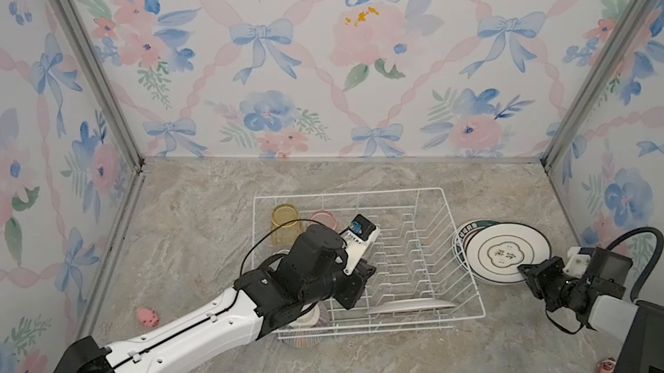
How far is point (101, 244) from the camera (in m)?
1.096
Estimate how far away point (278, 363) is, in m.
0.874
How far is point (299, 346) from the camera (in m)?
0.865
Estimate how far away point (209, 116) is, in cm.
115.1
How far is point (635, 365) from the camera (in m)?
0.471
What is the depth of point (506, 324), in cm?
92.7
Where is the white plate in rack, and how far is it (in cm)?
(417, 303), 81.8 cm
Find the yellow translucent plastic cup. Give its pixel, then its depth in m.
(284, 214), 0.988 m
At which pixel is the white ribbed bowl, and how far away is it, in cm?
(310, 318), 85.3 cm
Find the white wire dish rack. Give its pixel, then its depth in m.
(425, 273), 0.980 m
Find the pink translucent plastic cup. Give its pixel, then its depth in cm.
(323, 217), 96.8 cm
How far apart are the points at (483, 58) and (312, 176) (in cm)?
51.7
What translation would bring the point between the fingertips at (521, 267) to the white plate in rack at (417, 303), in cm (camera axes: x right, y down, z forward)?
-25.8, 5.0, -13.0
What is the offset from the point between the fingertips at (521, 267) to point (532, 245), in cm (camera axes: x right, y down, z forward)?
3.7, -4.6, 2.6
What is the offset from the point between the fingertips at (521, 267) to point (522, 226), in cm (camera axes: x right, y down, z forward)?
2.8, -8.8, 5.3
